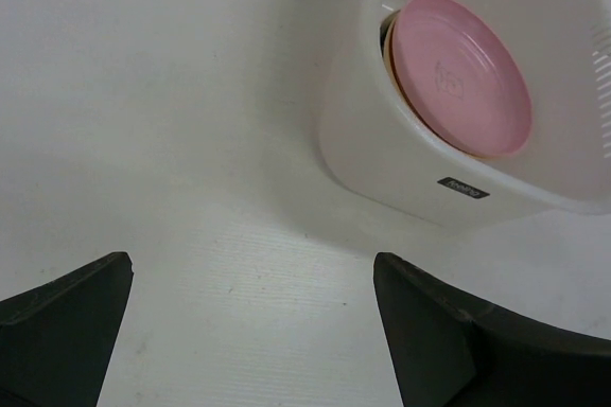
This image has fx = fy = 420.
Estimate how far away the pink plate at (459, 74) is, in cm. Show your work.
Real size ~ 19.2 cm
Edge pixels: (404, 7), (515, 151)
Apparent size = sqrt((515 - 404)**2 + (151 - 7)**2) = 182 px
Distance = focal length * real size / apparent size = 420 * 19.2 / 182 = 44.3 cm
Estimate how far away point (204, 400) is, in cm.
32.1
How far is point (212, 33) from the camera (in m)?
0.43
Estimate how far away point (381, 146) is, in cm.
33.3
